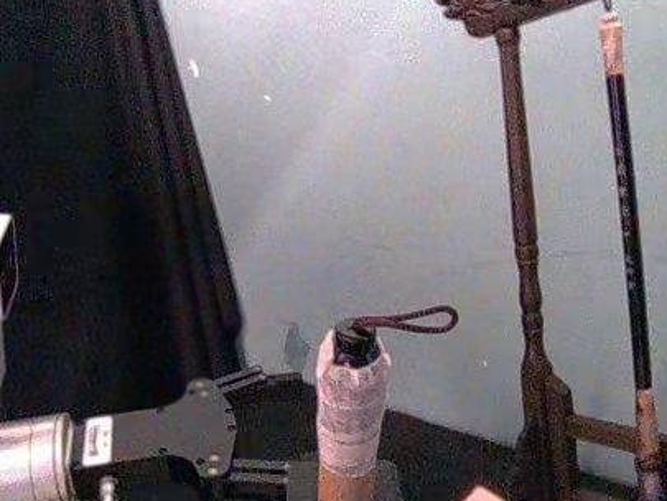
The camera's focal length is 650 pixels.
Find the distance between the spot at pixel [58, 160] and the camera. Answer in a sentence.
From the viewpoint of this photo, the spot at pixel [58, 160] is 89.7cm away.
Need the closer of the spot at pixel [173, 272] and the spot at pixel [167, 417] to the camera. Answer in a sentence.
Comparing how far the spot at pixel [173, 272] and the spot at pixel [167, 417] are from the camera, the nearer is the spot at pixel [167, 417].
Which of the two, the spot at pixel [249, 76] or the spot at pixel [71, 490], is further from the camera? Answer in a sentence.
Of the spot at pixel [249, 76] and the spot at pixel [71, 490], the one with the larger depth is the spot at pixel [249, 76].
how far away is the spot at pixel [144, 131] from the camera in this shot
Answer in a sentence.
The depth at the spot at pixel [144, 131] is 93.5cm.
How far back from the lens is the spot at pixel [9, 129]? Answer in a sentence.
Looking through the camera, the spot at pixel [9, 129] is about 86.7cm away.
